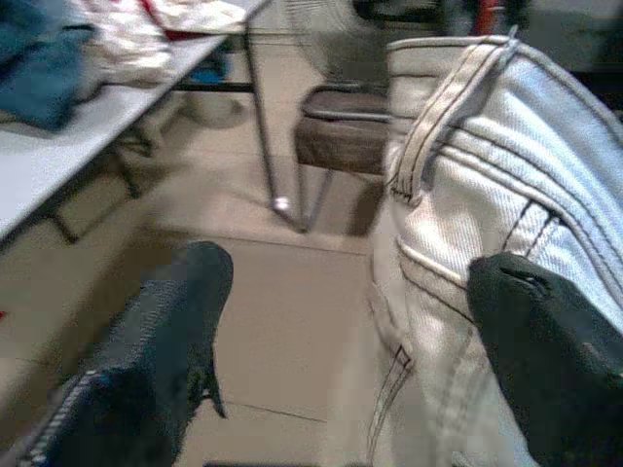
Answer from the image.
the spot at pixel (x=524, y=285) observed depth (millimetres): 78
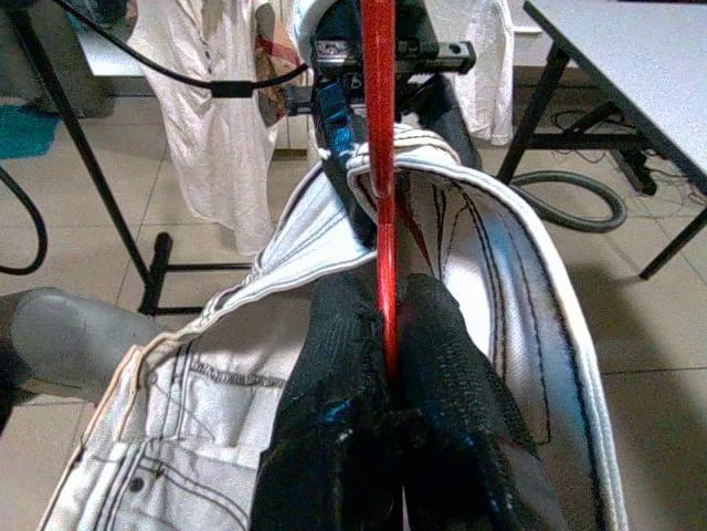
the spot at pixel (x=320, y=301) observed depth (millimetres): 81
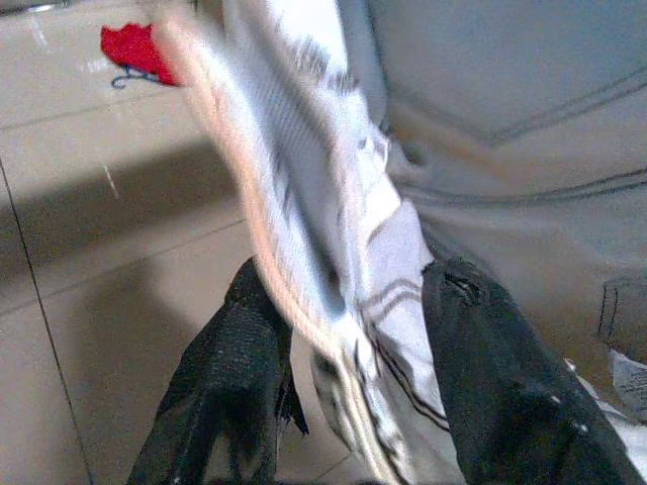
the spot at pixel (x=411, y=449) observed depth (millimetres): 99
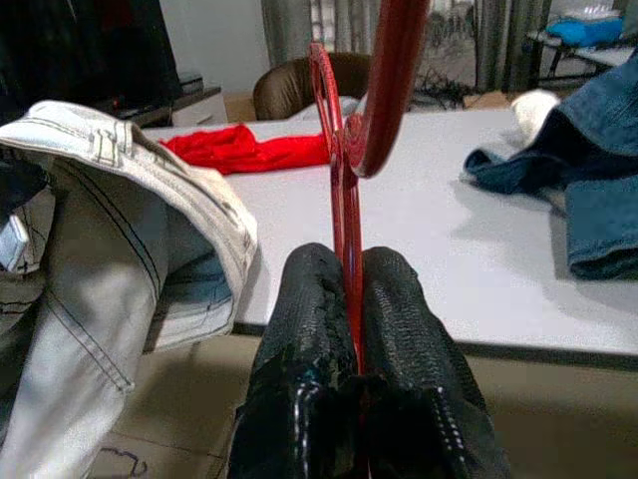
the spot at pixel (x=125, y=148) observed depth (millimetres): 256
